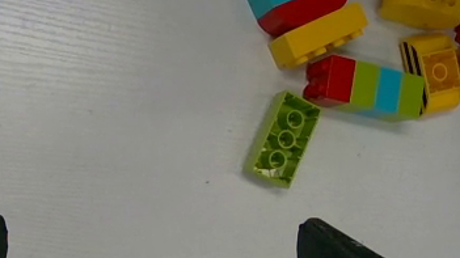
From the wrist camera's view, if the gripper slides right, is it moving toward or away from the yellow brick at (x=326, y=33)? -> toward
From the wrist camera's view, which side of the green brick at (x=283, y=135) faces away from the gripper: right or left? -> right
